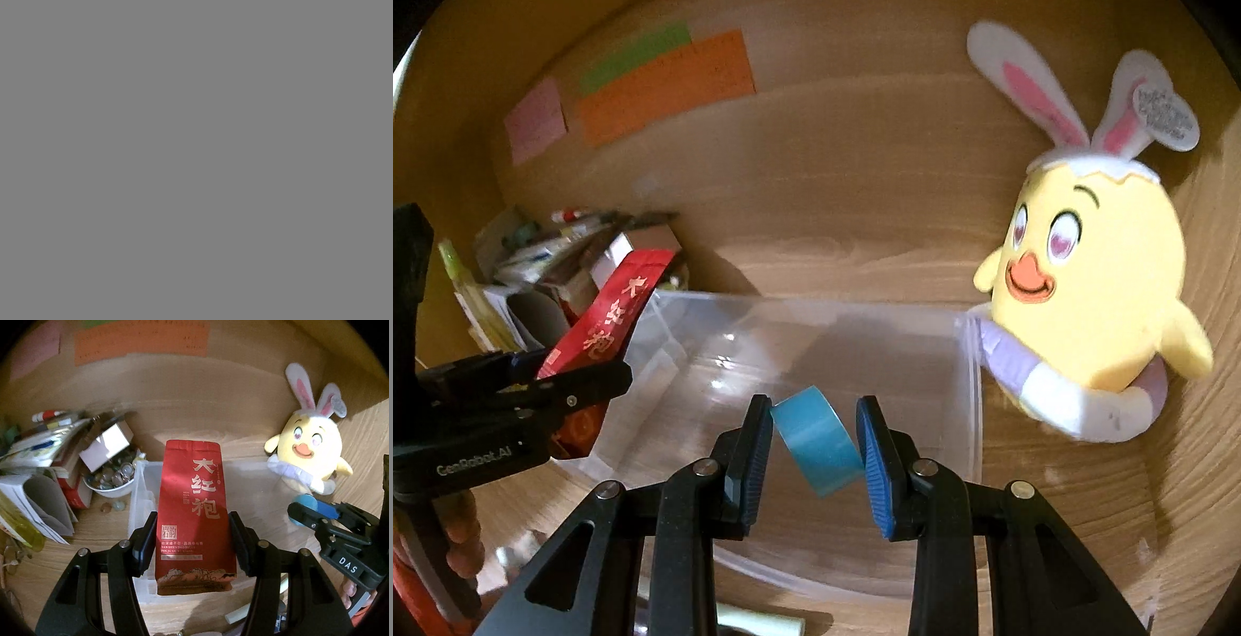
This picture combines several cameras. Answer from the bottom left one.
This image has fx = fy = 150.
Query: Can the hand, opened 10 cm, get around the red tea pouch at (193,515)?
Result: Yep.
